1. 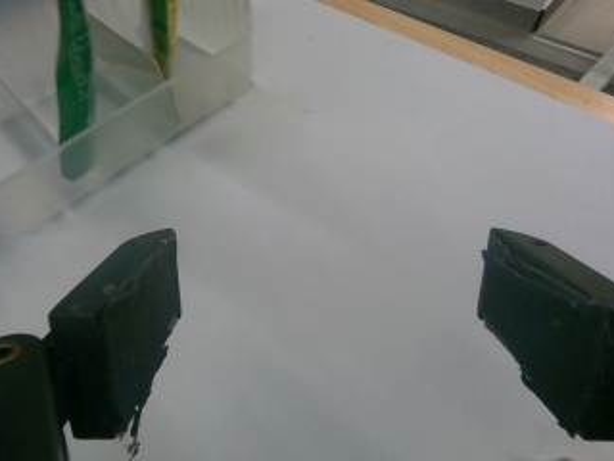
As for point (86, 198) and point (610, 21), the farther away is point (610, 21).
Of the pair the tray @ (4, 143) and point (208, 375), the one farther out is the tray @ (4, 143).
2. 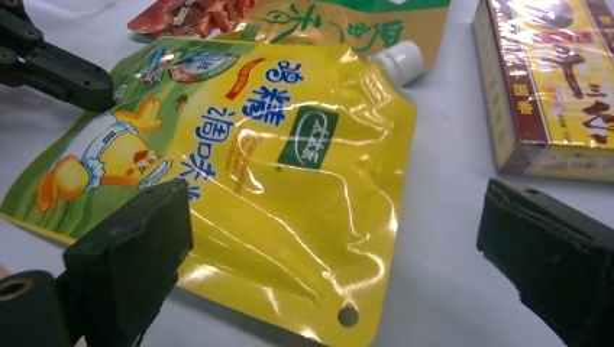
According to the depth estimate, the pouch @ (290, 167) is 14.4 cm from the camera.
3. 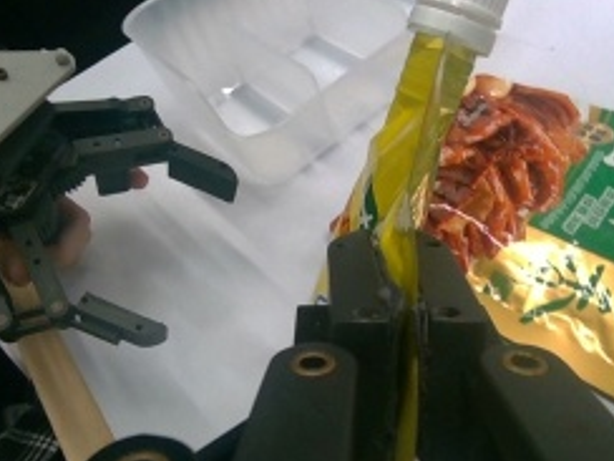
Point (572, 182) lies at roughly 28.5 cm from the camera.
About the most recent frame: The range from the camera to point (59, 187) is 27.8 cm.
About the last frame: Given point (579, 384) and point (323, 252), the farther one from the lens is point (323, 252).
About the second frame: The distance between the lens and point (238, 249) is 13.0 cm.
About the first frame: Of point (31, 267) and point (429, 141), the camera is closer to point (31, 267).
